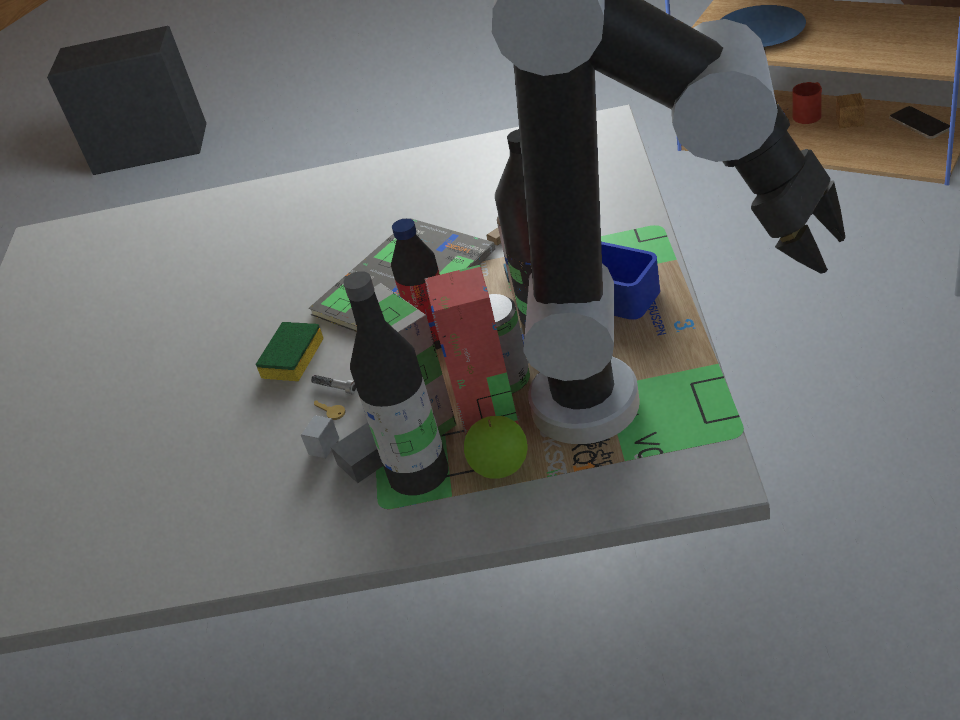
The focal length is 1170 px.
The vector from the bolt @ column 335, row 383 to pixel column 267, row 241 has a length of 0.42 m.
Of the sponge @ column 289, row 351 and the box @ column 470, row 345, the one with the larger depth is the sponge.
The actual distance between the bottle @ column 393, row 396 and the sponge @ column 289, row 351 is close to 0.36 m.
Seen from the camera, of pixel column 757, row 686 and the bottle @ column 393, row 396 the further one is pixel column 757, row 686.
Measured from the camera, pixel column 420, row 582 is 2.12 m away.
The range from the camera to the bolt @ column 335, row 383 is 1.57 m.
